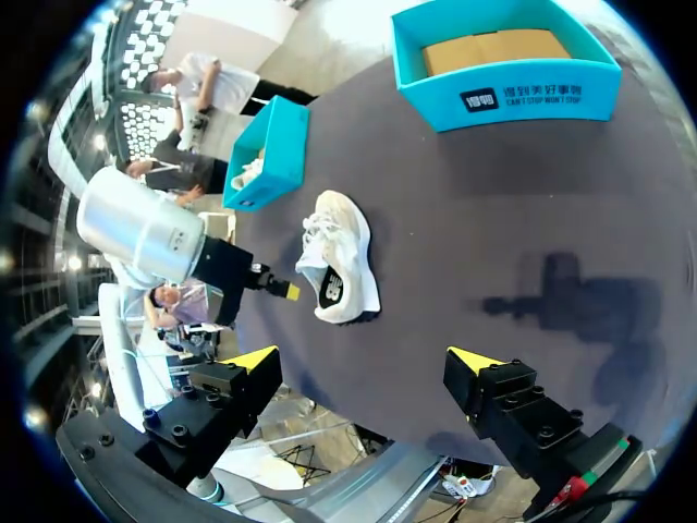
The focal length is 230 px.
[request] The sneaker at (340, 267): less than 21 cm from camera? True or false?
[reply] False
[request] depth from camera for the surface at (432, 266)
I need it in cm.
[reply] Its depth is about 38.4 cm.
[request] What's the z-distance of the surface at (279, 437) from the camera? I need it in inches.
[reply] The depth is 94.9 in.
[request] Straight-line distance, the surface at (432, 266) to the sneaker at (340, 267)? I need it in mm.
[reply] Around 161 mm.
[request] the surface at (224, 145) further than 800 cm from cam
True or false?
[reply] False
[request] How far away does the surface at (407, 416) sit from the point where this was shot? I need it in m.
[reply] Somewhere near 0.400 m.
